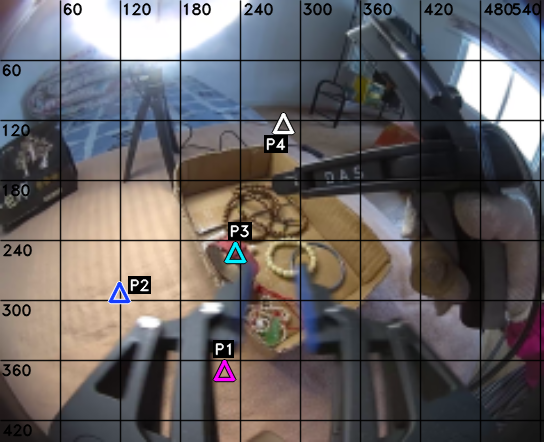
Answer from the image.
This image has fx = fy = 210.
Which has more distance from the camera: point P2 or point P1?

Point P2, by depth.

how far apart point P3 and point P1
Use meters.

Somewhere around 0.116 meters.

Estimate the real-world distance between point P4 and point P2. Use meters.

Around 1.501 meters, point to point.

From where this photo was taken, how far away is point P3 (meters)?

It's 0.179 meters away.

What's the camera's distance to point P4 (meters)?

About 1.448 meters.

